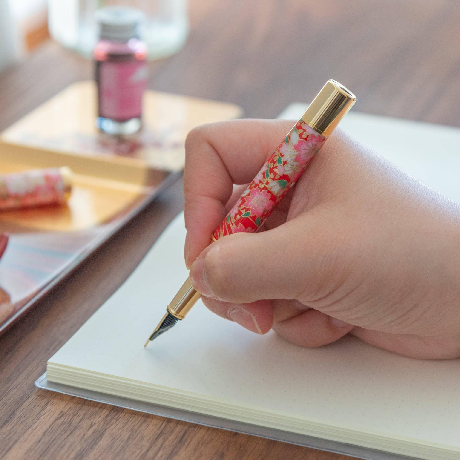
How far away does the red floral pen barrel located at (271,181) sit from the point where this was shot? 284 mm.
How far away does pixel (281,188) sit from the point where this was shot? 285 mm.
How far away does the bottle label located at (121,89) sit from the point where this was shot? 433 mm.
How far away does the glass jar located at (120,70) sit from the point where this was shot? 425 mm.
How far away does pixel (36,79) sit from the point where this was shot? 515 mm.
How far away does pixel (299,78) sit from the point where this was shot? 533 mm.
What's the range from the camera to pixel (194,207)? 312 mm.
